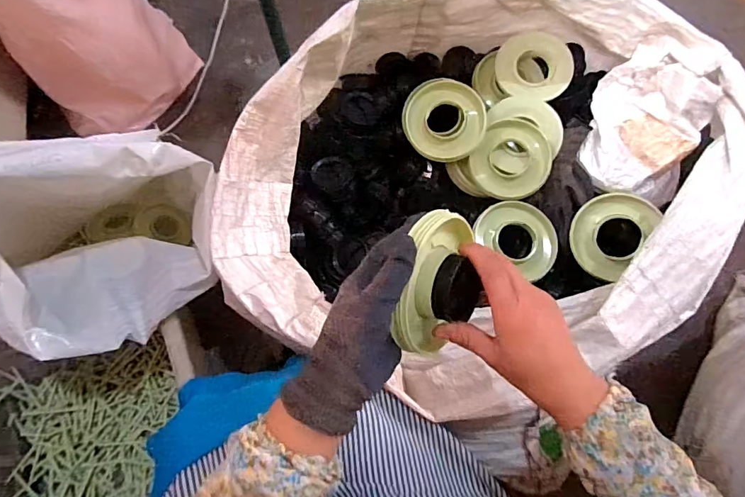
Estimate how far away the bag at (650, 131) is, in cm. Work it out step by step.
Edge pixels: (671, 36), (608, 191)
Actual span ≈ 25.2 cm
Apparent span = √((671 - 608)² + (191 - 36)²) = 167 px
Focal length ≈ 440 px
Distance from the camera = focal length × actual span / apparent span = 440 × 25.2 / 167 = 66.4 cm
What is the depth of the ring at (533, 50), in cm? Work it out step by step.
Edge pixels: (494, 66), (574, 66)
Actual span ≈ 13.8 cm
Apparent span = 574 - 494 = 80 px
Distance from the camera = focal length × actual span / apparent span = 440 × 13.8 / 80 = 75.9 cm
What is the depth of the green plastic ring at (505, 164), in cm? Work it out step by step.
Edge pixels: (467, 159), (552, 159)
Actual span ≈ 14.1 cm
Apparent span = 552 - 467 = 85 px
Distance from the camera = focal length × actual span / apparent span = 440 × 14.1 / 85 = 73.0 cm
